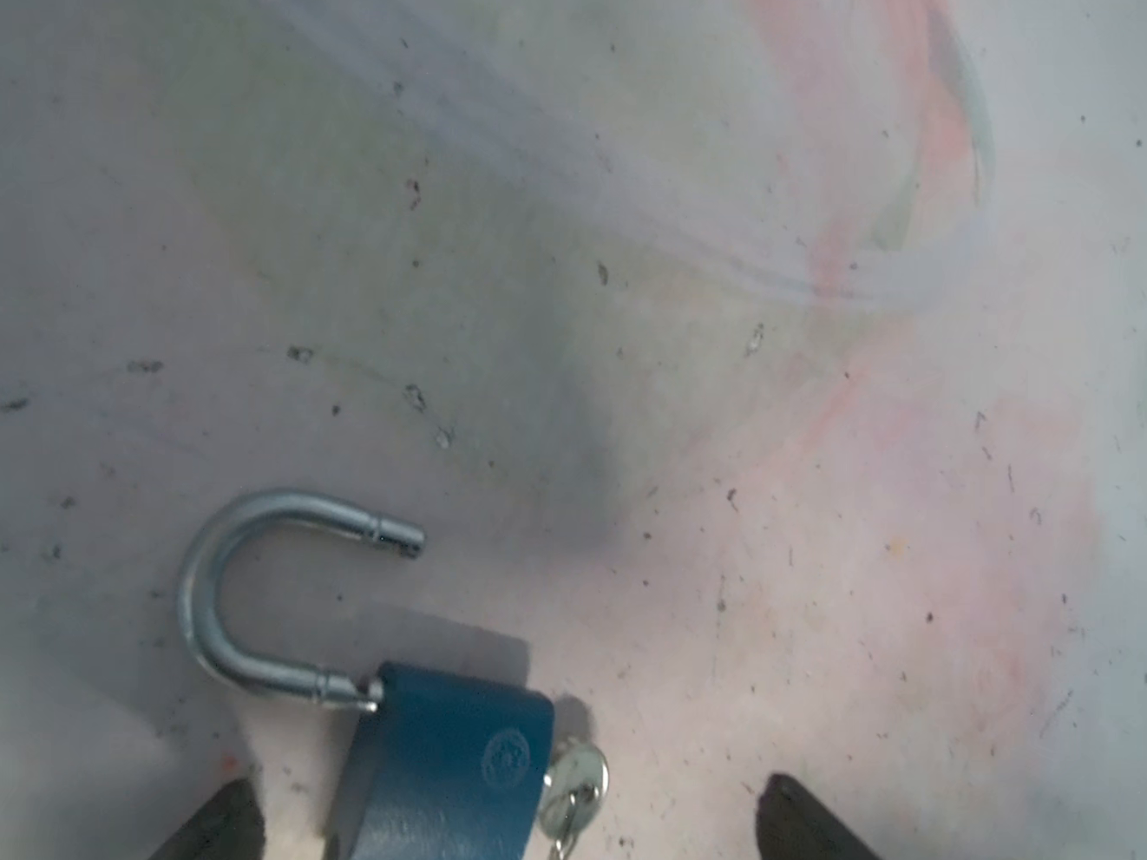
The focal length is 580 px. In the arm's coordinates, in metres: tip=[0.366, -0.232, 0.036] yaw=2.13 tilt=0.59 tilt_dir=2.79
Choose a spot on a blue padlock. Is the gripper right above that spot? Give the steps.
Blue padlock: pixel (441, 791)
Spot straight below the gripper: (466, 765)
Offset right in the picture ≈ -0.006 m
Offset up in the picture ≈ -0.003 m
Picture right, in the arm's axes = (cos(yaw), sin(yaw)) = (cos(2.13), sin(2.13)) = (-0.531, 0.848)
Picture up, in the arm's axes = (-sin(yaw), cos(yaw)) = (-0.848, -0.531)
Move = offset right × picture right + offset up × picture up = -0.006 × (-0.531, 0.848) + (-0.003) × (-0.848, -0.531) = (0.006, -0.003) m
Goal = tip + move = (0.366, -0.232) + (0.006, -0.003) = (0.372, -0.235) m
Distance to move = √(0.006² + (-0.003)²) = 0.007 m
Lined up (within 0.02 m)? 0.007 < 0.02, so yes
